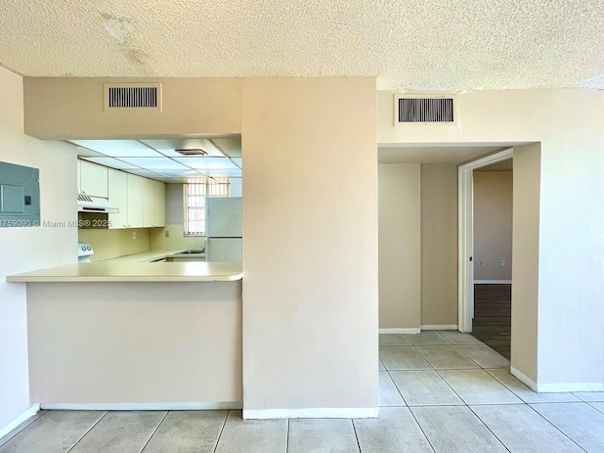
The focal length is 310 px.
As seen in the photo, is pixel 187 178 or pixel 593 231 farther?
pixel 187 178

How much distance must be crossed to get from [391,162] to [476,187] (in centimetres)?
424

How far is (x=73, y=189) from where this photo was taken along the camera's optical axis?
2.55 metres

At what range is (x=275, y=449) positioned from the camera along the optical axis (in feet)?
6.05

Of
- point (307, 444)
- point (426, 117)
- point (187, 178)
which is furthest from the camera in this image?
point (187, 178)

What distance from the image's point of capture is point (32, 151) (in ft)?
7.02

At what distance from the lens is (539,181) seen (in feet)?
7.89

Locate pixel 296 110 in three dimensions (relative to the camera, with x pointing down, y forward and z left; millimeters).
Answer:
(-795, 2081, 38)

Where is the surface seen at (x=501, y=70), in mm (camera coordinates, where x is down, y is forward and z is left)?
(-1034, 2036, -1328)

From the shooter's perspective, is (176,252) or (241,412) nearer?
(241,412)

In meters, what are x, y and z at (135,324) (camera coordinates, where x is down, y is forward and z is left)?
(0.70, 2.19, 1.20)

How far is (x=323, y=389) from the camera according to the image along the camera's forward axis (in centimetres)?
214

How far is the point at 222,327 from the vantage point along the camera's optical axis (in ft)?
7.21

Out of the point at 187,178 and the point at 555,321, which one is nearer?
the point at 555,321

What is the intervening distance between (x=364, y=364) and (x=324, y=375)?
0.28m

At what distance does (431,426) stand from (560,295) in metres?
1.45

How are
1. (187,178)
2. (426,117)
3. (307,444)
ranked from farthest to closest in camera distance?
(187,178)
(426,117)
(307,444)

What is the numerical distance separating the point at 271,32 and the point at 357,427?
8.05 feet

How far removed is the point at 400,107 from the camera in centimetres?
231

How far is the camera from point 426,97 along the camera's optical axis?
7.60 ft

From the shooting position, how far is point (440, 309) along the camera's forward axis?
397 centimetres

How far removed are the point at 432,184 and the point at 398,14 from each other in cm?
281

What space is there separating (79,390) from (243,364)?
3.99 ft
